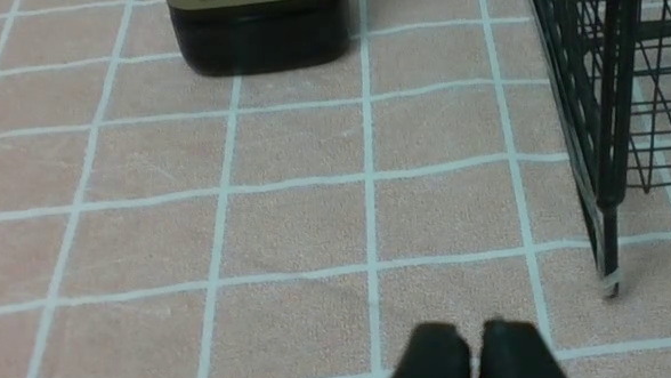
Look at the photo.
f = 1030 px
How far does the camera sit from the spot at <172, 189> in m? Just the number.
0.339
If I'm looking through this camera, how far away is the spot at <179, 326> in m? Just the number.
0.296
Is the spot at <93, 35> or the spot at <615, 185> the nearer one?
spot at <615, 185>
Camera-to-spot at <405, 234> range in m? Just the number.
0.310
